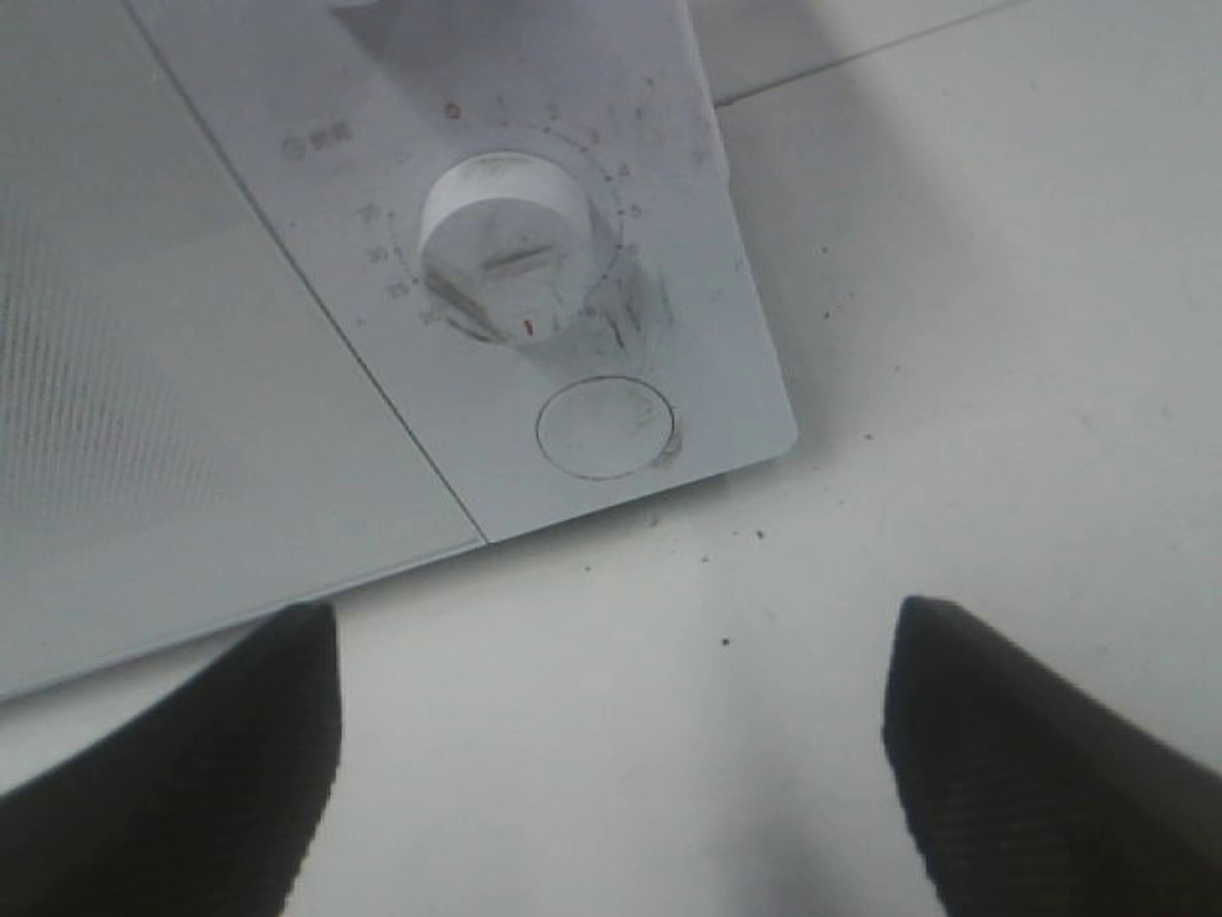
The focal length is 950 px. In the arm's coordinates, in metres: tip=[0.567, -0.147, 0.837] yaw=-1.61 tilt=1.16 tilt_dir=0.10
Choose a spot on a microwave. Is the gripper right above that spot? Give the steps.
Microwave: pixel (379, 287)
Spot straight below the gripper: below the image
Gap right in the image ≈ -0.059 m
Gap up in the image ≈ 0.115 m
Image right, in the arm's axes = (cos(yaw), sin(yaw)) = (cos(-1.61), sin(-1.61)) = (-0.039, -0.999)
Image up, in the arm's axes = (-sin(yaw), cos(yaw)) = (0.999, -0.039)
Move = gap right · image right + gap up · image up = -0.059 · (-0.039, -0.999) + 0.115 · (0.999, -0.039) = (0.117, 0.054) m
Goal = tip + move = (0.567, -0.147) + (0.117, 0.054) = (0.684, -0.093) m
Distance to move = √(0.117² + 0.054²) = 0.129 m
Lined up (within 0.02 m)? 0.129 ≥ 0.02, so no
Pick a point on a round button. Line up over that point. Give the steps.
Round button: pixel (608, 425)
Spot straight below the gripper: below the image
Gap right in the image ≈ -0.020 m
Gap up in the image ≈ 0.114 m
Image right, in the arm's axes = (cos(yaw), sin(yaw)) = (cos(-1.61), sin(-1.61)) = (-0.039, -0.999)
Image up, in the arm's axes = (-sin(yaw), cos(yaw)) = (0.999, -0.039)
Move = gap right · image right + gap up · image up = -0.020 · (-0.039, -0.999) + 0.114 · (0.999, -0.039) = (0.115, 0.016) m
Goal = tip + move = (0.567, -0.147) + (0.115, 0.016) = (0.682, -0.131) m
Distance to move = √(0.115² + 0.016²) = 0.116 m
Lined up before moving (within 0.02 m)? 0.116 ≥ 0.02, so no
